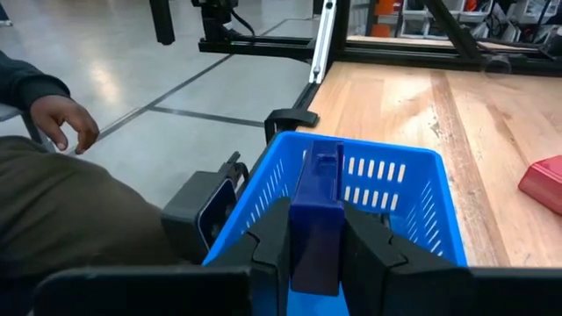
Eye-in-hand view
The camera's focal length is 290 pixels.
Q1. From the camera's view, which side of the blue block at <317, 219> faces away from the red charger block at <541, 181>, left or right, so a sideways reach there won't hit the red charger block at <541, 181>?
A1. Left

Q2. Suppose a bug flipped the camera feed horizontally. Would the blue block at <317, 219> then show up to the left or right of the red charger block at <541, 181>?
A2. Right

